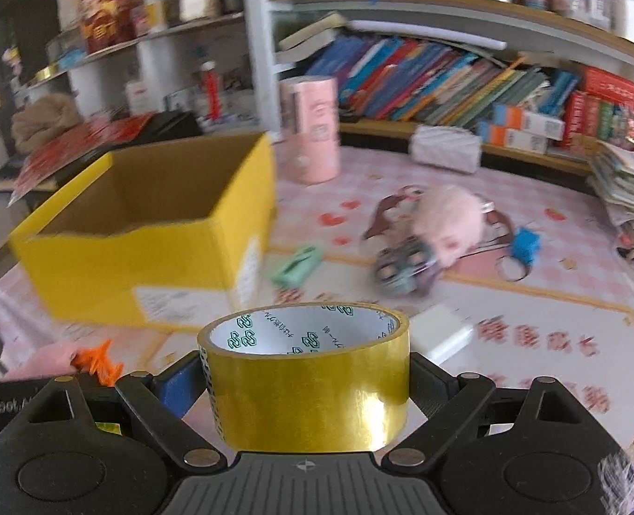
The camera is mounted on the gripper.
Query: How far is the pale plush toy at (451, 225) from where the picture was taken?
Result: 12.7 in
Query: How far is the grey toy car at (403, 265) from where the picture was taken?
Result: 11.9 in
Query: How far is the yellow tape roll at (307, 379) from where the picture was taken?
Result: 3.3 in
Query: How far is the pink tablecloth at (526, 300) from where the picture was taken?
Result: 12.4 in
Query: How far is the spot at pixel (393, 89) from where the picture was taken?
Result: 25.9 in
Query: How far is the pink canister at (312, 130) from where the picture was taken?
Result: 19.2 in
